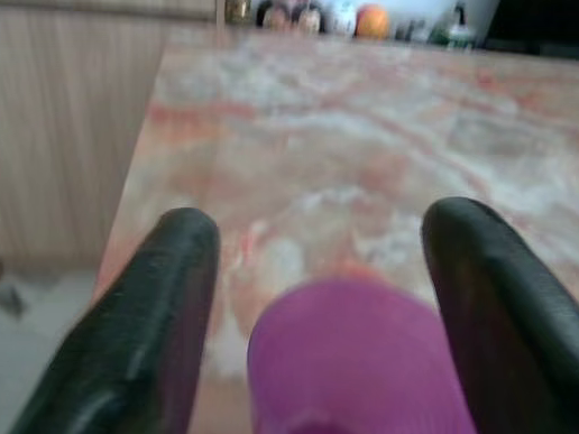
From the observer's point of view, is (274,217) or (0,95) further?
(0,95)

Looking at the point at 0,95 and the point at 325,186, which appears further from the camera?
the point at 0,95

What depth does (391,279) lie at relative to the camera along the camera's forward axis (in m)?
0.293

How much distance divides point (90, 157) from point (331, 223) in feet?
2.744

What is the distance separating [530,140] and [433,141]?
0.129 m

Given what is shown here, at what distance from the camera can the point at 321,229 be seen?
0.328 m

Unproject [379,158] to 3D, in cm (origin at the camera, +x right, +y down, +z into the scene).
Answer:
(8.6, -5.5, 43.3)

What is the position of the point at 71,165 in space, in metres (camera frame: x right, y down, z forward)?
(-0.489, -0.115, 1.019)

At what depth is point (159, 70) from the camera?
0.561 meters

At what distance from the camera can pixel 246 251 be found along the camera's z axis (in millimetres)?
299

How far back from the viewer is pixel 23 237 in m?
1.130

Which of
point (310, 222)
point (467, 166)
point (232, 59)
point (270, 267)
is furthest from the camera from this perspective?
point (232, 59)

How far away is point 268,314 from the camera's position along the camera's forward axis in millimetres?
155

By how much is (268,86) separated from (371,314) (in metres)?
0.438

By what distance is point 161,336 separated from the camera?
0.206 ft

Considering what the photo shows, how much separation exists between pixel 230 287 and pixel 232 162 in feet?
0.502

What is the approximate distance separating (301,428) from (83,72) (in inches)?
35.09

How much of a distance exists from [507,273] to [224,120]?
16.42 inches

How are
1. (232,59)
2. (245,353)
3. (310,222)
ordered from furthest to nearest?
(232,59)
(310,222)
(245,353)

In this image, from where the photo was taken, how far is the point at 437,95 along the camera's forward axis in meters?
0.607

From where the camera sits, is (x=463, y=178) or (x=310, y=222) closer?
(x=310, y=222)

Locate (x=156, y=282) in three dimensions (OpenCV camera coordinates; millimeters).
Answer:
(-21, 10, 71)

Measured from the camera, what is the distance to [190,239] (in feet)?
0.287
